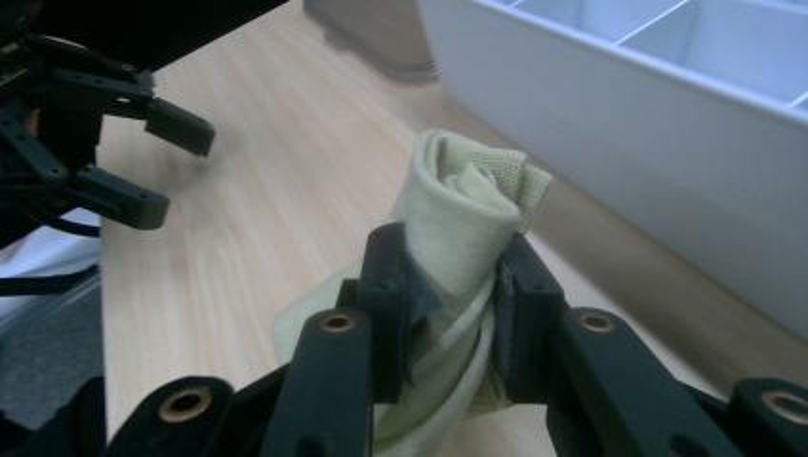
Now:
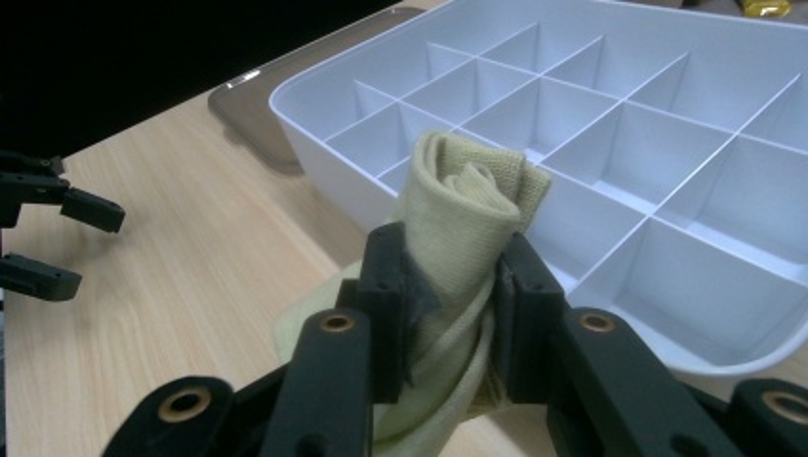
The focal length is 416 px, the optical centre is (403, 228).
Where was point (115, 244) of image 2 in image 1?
[211, 167]
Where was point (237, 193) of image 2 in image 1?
[346, 106]
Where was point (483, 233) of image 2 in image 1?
moved
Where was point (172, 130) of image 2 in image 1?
[265, 39]
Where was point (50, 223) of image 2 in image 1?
[142, 144]
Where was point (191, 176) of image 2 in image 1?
[290, 88]
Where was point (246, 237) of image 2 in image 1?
[363, 158]
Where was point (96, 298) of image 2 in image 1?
[192, 225]
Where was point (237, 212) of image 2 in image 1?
[348, 129]
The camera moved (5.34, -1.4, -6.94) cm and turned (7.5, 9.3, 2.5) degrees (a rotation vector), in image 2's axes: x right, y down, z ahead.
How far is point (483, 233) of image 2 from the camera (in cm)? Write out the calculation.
Match in image 1: it moved, so can't triangulate
Depth ≈ 8.1 cm
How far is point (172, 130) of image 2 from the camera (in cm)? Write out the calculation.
Match in image 1: (265, 39)
Lens distortion: small
Without the rotation = (265, 39) rotated by (-7.5, -9.3, -2.5) degrees = (187, 98)
Shift in y = 98 − 130 = -32 px
Pixels from centre = 98 − 228 = -130 px
Depth = (focal length × move down − pixels from centre × move ahead) ÷ shift = (416 × (-1.4) − (-130) × (-6.94)) ÷ (-32) = (-582.4 − 902.2) ÷ (-32) = -1484.6 ÷ (-32) = 46.4 cm
